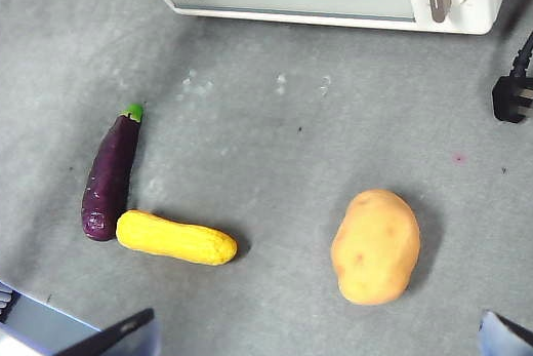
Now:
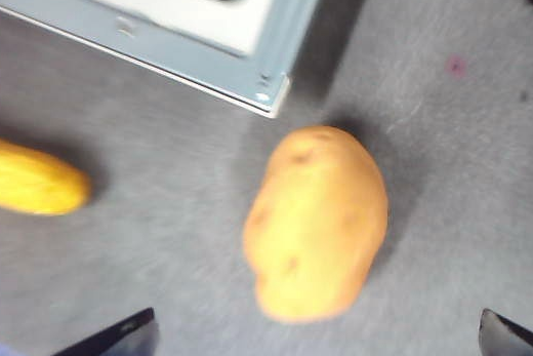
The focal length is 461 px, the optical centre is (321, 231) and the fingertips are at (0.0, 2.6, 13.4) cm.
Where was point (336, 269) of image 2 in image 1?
[385, 259]
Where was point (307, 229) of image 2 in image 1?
[367, 235]
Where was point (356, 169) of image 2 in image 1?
[396, 205]
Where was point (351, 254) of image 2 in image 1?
[394, 251]
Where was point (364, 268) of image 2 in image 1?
[405, 266]
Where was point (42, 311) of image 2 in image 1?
[199, 332]
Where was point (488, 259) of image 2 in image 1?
[494, 270]
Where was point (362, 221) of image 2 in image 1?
[399, 231]
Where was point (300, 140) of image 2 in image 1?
[363, 195]
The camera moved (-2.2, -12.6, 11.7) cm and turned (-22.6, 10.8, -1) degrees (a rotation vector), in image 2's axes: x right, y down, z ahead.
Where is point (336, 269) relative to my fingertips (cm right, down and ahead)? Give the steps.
Match in image 1: (385, 259)
Lens distortion: small
With the camera's turn undone = (385, 259) rotated by (22.6, -10.8, 1) degrees = (299, 72)
Parallax in y = 72 - 269 = -197 px
Pixels from centre = 72 - 231 = -159 px
Depth = (focal length * move down - pixels from centre * move ahead) / parallax = (461 * (-12.6) - (-159) * 11.7) / (-197) = (-5808.6 - (-1860.3)) / (-197) = -3948.3 / (-197) = 20.0 cm
Right of the camera = (x - centre x) * depth / focal length = (336 - 321) * 20.0 / 461 = 0.7 cm
Down from the camera = (y - centre y) * depth / focal length = (269 - 231) * 20.0 / 461 = 1.6 cm
Offset = (right, down, depth) - fingertips = (0.7, 1.6, 20.0) - (0.0, 2.6, 13.4) = (0.7, -1.0, 6.6) cm
Would the fingertips close on that exact spot? no
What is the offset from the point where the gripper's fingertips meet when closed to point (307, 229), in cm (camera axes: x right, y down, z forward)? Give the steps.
Match in image 1: (367, 235)
Lens distortion: small
With the camera's turn undone = (367, 235) rotated by (22.6, -10.8, 1) degrees = (280, 43)
Parallax in y = 43 - 229 = -186 px
Pixels from centre = 43 - 231 = -188 px
Depth = (focal length * move down - pixels from centre * move ahead) / parallax = (461 * (-12.6) - (-188) * 11.7) / (-186) = (-5808.6 - (-2199.6)) / (-186) = -3609 / (-186) = 19.4 cm
Right of the camera = (x - centre x) * depth / focal length = (307 - 321) * 19.4 / 461 = -0.6 cm
Down from the camera = (y - centre y) * depth / focal length = (229 - 231) * 19.4 / 461 = -0.1 cm
Offset = (right, down, depth) - fingertips = (-0.6, -0.1, 19.4) - (0.0, 2.6, 13.4) = (-0.6, -2.7, 6.0) cm
Would the fingertips close on that exact spot? no
